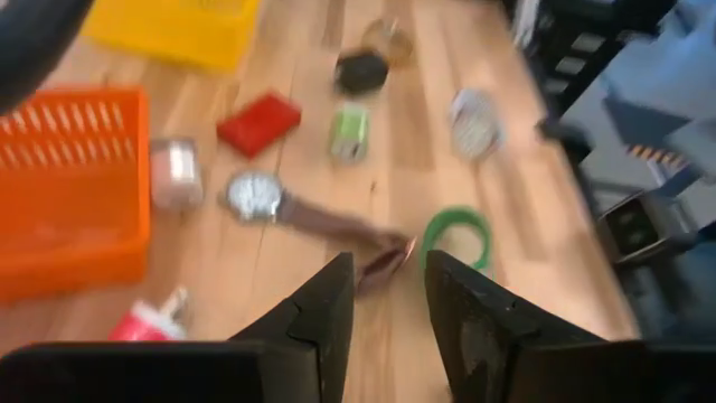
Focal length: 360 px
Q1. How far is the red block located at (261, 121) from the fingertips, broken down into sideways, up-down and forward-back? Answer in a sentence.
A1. That's 0.088 metres left, 0.020 metres up and 0.191 metres forward.

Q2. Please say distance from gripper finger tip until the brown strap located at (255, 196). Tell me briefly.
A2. Looks like 0.167 metres.

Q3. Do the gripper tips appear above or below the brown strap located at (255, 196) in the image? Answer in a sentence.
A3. In the image, the gripper tips are below the brown strap located at (255, 196).

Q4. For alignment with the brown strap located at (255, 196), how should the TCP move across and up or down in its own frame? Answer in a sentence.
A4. In the gripper's own frame, pointing the fingers straight at the brown strap located at (255, 196) calls for a shift of 0.084 metres left and 0.025 metres down.

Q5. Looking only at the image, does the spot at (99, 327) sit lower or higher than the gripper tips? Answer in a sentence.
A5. The spot at (99, 327) is lower in the image.

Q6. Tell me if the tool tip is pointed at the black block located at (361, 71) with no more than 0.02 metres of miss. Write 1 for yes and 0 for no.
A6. 0

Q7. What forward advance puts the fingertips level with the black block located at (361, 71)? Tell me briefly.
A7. 0.249 metres or so.

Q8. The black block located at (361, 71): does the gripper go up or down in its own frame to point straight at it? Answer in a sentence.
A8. To aim directly at the black block located at (361, 71), the end effector must shift, in its own frame, up.

